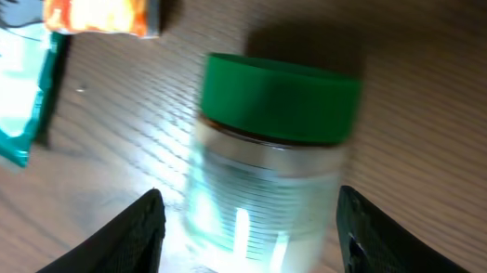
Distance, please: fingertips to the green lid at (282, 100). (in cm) 4.0 cm, roughly.
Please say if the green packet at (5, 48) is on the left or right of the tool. Pretty sure it's left.
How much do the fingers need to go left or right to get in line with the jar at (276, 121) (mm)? 11 mm right or so.
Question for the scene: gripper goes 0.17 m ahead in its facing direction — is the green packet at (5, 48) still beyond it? no
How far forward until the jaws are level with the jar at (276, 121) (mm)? That'd be 23 mm.
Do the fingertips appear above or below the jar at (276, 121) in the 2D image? The fingertips appear below the jar at (276, 121) in the 2D image.
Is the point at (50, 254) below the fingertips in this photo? Yes.
